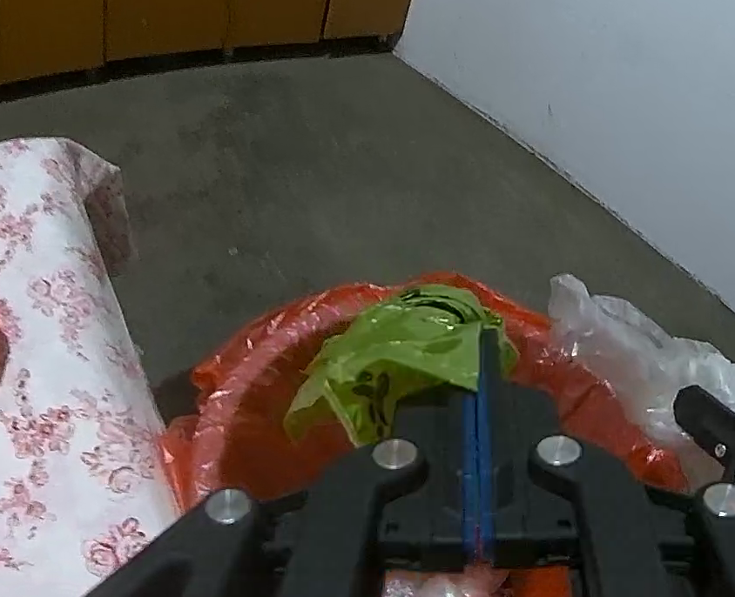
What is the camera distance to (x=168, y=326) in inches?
36.16

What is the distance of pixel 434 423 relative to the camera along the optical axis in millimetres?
98

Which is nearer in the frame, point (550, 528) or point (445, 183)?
point (550, 528)

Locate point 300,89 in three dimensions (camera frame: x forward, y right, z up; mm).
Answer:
(1638, -234, 666)

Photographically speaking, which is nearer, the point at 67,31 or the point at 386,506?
the point at 386,506

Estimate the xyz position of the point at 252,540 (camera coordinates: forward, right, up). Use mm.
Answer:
(73, -18, -36)

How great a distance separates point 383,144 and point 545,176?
50.3cm

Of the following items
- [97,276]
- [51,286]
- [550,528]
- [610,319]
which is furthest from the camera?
[97,276]

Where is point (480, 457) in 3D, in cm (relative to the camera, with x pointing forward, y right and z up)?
(8.8, 1.8, -2.8)

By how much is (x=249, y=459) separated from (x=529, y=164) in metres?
1.487

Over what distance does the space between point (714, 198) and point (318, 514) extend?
141.8 centimetres

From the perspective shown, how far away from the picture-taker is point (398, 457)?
0.086 m

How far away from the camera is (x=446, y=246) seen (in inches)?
47.56

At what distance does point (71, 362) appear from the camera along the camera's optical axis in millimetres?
271

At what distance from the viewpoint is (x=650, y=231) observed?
1346mm

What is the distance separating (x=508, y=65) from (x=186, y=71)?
1.074 metres

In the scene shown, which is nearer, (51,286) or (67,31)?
(51,286)

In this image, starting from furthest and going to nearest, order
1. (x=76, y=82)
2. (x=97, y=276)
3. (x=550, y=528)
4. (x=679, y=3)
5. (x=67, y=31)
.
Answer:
(x=76, y=82), (x=67, y=31), (x=679, y=3), (x=97, y=276), (x=550, y=528)

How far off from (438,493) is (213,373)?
0.239 m

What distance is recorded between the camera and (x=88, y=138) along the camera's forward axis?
4.100 feet

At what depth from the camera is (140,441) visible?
0.258 metres

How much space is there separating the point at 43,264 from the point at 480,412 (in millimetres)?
326

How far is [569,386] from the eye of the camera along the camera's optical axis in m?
0.346
